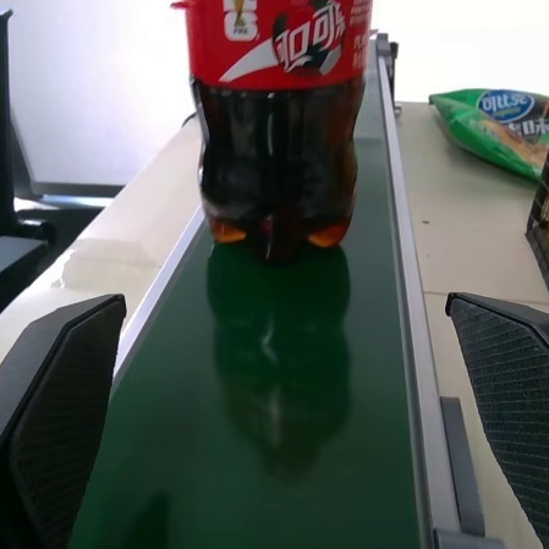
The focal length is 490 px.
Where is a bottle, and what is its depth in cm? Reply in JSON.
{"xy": [276, 33], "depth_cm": 14.5}
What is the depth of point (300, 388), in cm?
13.5
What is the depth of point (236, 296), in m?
0.17
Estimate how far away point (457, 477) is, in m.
0.11
